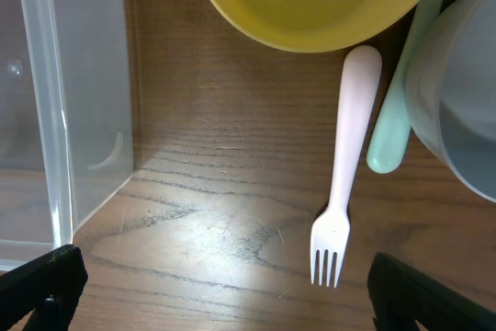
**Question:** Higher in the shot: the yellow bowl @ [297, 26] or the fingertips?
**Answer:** the yellow bowl @ [297, 26]

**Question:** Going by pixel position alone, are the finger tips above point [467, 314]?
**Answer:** yes

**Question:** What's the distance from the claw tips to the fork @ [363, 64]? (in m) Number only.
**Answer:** 0.147

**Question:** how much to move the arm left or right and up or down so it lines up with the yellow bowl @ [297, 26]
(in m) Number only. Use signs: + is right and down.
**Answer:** (0.044, -0.072)

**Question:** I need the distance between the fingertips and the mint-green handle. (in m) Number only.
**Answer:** 0.143

